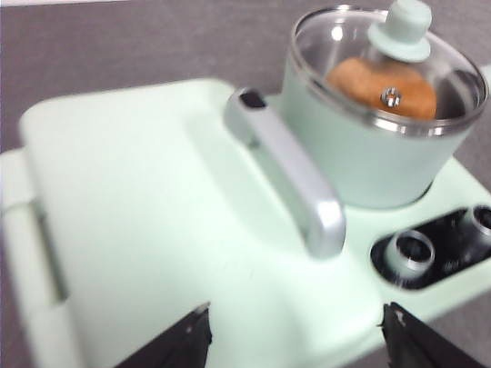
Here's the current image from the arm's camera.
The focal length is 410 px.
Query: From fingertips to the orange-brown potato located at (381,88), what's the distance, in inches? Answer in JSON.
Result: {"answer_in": 9.2}
